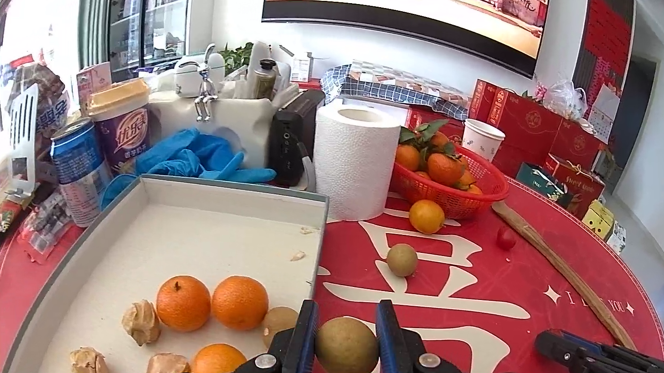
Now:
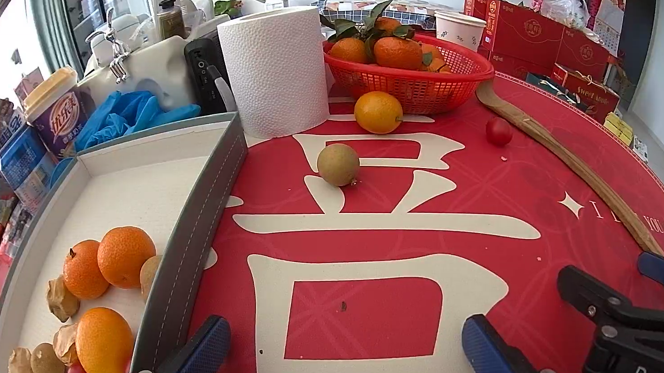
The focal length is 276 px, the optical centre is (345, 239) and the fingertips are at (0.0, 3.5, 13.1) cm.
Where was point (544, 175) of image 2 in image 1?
[535, 273]
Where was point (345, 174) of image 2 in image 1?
[411, 269]
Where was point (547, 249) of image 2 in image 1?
[533, 326]
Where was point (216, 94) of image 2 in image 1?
[295, 167]
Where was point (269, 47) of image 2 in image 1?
[365, 151]
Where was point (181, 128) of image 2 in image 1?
[272, 194]
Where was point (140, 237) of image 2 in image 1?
[261, 289]
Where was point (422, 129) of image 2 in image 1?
[453, 232]
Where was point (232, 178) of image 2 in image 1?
[320, 251]
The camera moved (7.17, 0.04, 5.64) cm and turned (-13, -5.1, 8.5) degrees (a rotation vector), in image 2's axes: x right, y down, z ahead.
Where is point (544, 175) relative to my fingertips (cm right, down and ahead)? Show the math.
In image 1: (535, 273)
Lens distortion: too large to triangulate
Estimated depth: about 17.5 cm
Right of the camera: about 16.0 cm
Down from the camera: about -5.2 cm
From the fingertips = (right, down, depth) - fingertips = (16.0, -5.2, 17.5) - (0.0, 3.5, 13.1) = (16.0, -8.7, 4.4) cm
Is that point where the fingertips would close? no
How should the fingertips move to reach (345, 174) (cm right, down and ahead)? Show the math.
In image 1: (411, 269)
Lens distortion: small
Without the rotation = (411, 269) rotated by (13, 5.1, -8.5) degrees = (437, 194)
Shift in x = 437 - 345 = 92 px
Pixels from centre = 437 - 345 = 92 px
Depth = (focal length * move right - pixels from centre * move ahead) / shift = (276 * 7.17 - 92 * 5.64) / 92 = (1978.92 - 518.88) / 92 = 1460.04 / 92 = 15.9 cm
Right of the camera: about 0.0 cm
Down from the camera: about -3.9 cm
From the fingertips = (right, down, depth) - fingertips = (0.0, -3.9, 15.9) - (0.0, 3.5, 13.1) = (0.0, -7.4, 2.8) cm
Is that point where the fingertips would close? no
